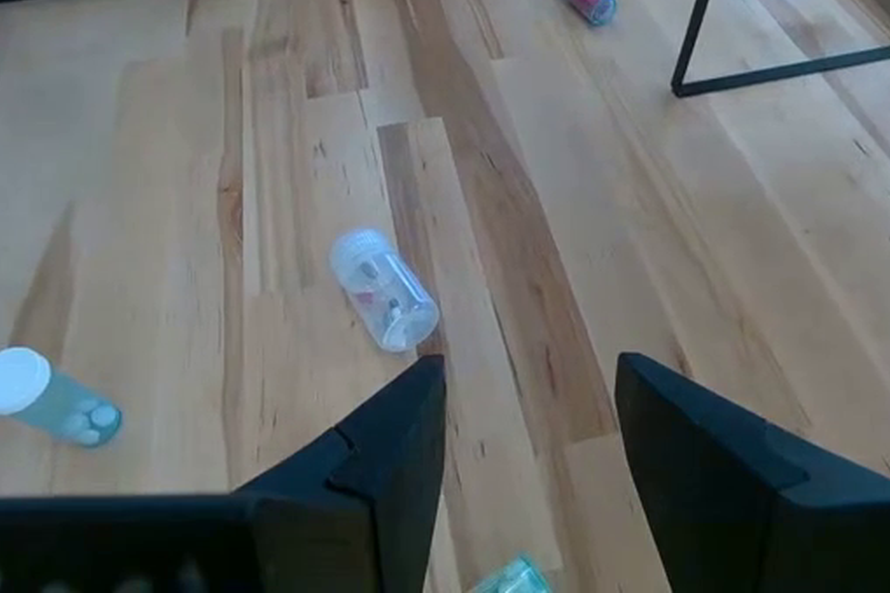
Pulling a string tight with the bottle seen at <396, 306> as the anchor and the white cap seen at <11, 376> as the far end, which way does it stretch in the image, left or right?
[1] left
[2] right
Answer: [1]
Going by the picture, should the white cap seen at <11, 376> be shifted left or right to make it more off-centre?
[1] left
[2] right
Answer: [1]
